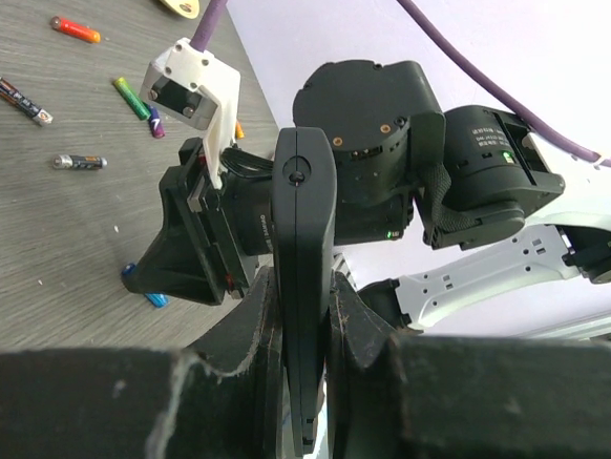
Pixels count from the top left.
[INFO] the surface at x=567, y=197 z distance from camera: 26.8 cm
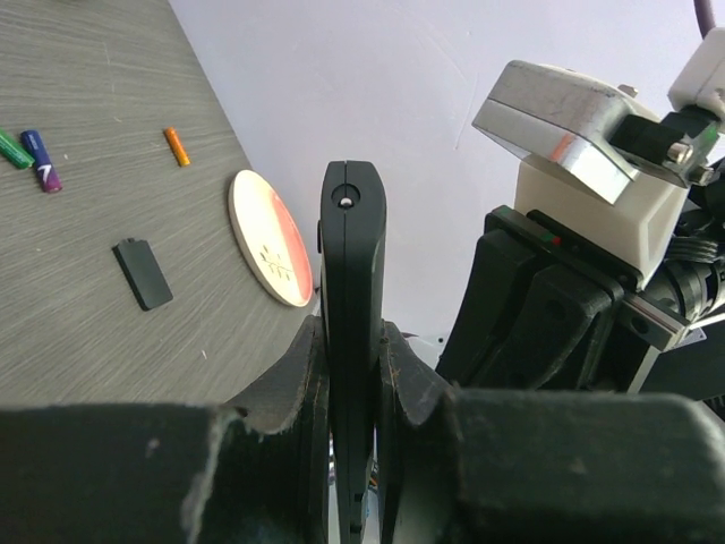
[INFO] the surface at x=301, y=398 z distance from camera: 8.1 cm
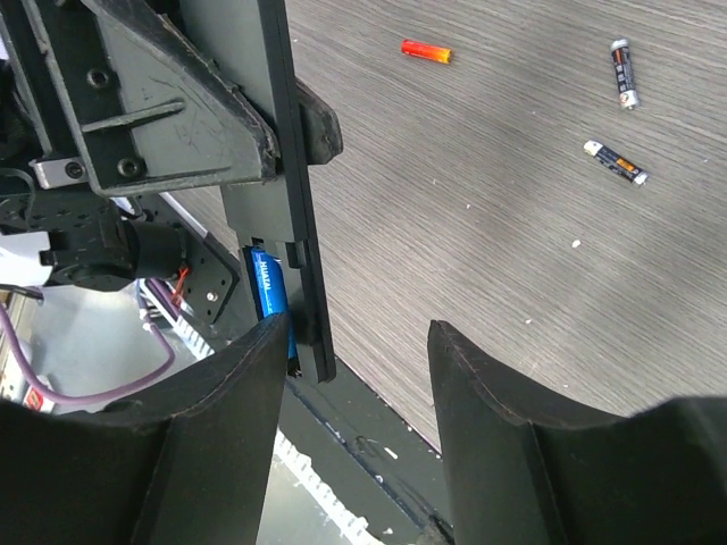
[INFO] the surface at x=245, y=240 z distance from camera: 15.3 cm
